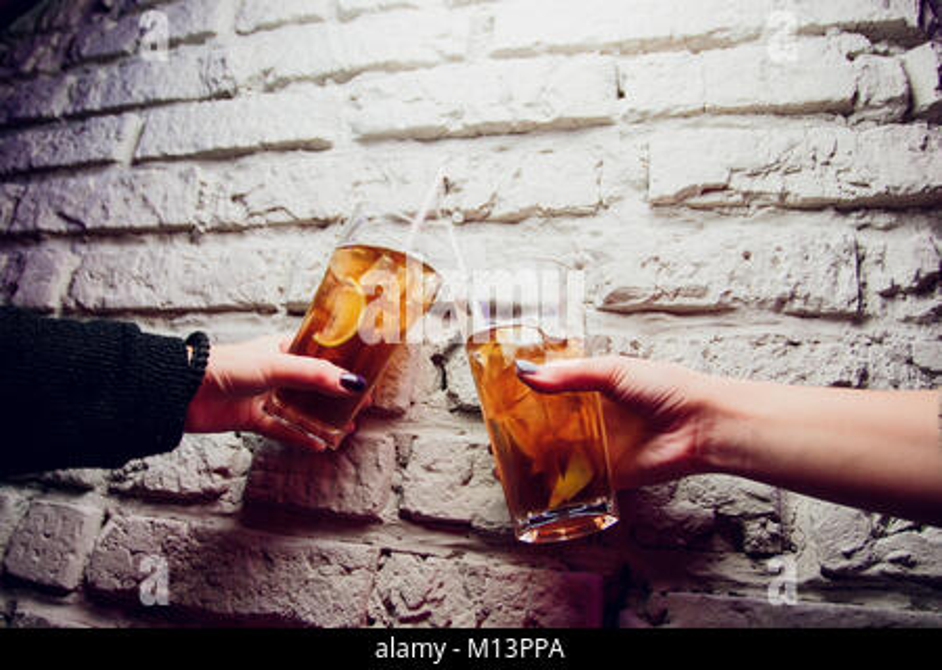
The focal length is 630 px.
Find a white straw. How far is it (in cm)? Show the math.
Pixel: (425, 208)
Edge pixels: (407, 250), (442, 168)
Apparent size = sqrt((442 - 407)**2 + (250 - 168)**2) = 89 px
Real size ~ 5.1 cm
Distance from the camera = focal length * real size / apparent size = 630 * 5.1 / 89 = 36.1 cm
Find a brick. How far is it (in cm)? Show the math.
Pixel: (400, 189)
Edge pixels: (208, 202), (597, 176)
Apparent size = sqrt((597 - 208)**2 + (202 - 176)**2) = 390 px
Real size ~ 28.0 cm
Distance from the camera = focal length * real size / apparent size = 630 * 28.0 / 390 = 45.2 cm
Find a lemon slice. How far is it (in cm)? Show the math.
Pixel: (342, 315)
Edge pixels: (327, 346), (356, 283)
Apparent size = sqrt((356 - 327)**2 + (346 - 283)**2) = 69 px
Real size ~ 3.9 cm
Distance from the camera = focal length * real size / apparent size = 630 * 3.9 / 69 = 35.6 cm
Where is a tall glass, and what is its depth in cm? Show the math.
Pixel: (541, 421)
Edge pixels: (516, 273), (566, 539)
Apparent size = sqrt((566 - 516)**2 + (539 - 273)**2) = 271 px
Real size ~ 13.7 cm
Distance from the camera = focal length * real size / apparent size = 630 * 13.7 / 271 = 31.8 cm
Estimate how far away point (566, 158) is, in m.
0.431
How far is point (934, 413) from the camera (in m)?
0.311
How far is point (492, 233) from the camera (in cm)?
42.8
